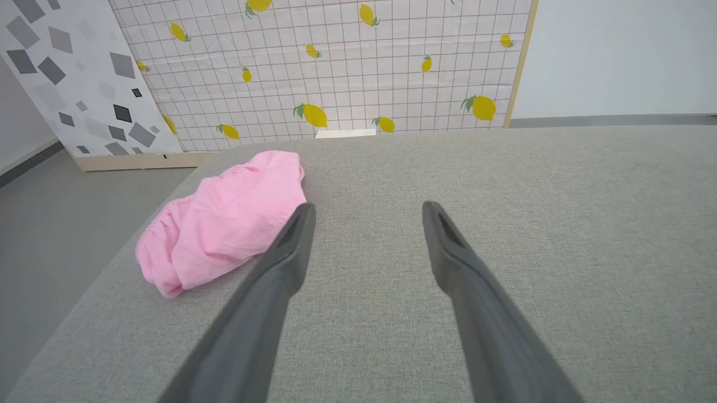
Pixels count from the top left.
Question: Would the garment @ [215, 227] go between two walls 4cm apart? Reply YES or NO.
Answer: NO.

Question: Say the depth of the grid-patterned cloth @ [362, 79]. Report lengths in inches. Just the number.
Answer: 35.1

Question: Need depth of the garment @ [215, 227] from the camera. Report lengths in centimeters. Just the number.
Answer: 23.5

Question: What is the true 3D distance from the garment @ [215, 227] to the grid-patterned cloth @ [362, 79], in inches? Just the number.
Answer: 30.7

